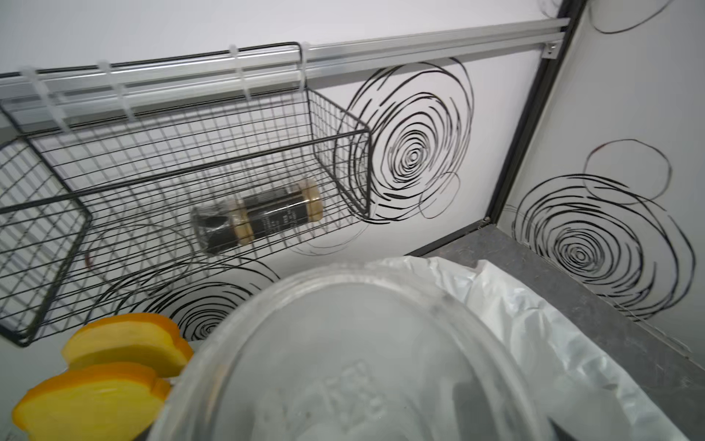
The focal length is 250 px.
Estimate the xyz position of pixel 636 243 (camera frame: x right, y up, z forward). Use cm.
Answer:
(55.1, -4.2, 48.1)

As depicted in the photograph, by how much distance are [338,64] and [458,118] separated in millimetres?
297

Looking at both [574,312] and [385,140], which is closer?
[385,140]

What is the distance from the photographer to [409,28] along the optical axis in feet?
1.163

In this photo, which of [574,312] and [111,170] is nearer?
[111,170]

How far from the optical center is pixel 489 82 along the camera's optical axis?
0.477m

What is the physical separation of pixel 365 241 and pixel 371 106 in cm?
26.6

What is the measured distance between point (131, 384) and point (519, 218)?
811mm

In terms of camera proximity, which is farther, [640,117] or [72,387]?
[640,117]

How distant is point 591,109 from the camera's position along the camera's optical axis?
19.01 inches

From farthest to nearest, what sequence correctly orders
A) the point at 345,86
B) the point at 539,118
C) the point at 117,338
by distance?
the point at 539,118 → the point at 345,86 → the point at 117,338

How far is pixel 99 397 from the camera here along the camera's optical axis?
0.203 m

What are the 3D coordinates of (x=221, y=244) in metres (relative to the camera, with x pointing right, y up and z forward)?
(-0.108, -0.018, 0.200)

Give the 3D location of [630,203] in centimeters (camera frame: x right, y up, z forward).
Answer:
(52.8, 2.9, 47.1)

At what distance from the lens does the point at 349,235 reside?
524mm

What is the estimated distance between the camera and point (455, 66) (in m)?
0.427

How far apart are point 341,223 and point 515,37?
41.8cm

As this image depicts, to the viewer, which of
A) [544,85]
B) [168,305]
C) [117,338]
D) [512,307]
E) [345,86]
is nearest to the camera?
[512,307]

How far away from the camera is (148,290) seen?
375mm

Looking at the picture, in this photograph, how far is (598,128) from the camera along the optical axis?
1.579ft

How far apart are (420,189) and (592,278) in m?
0.440

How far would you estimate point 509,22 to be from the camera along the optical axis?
1.393 feet

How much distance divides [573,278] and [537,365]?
57.4 centimetres
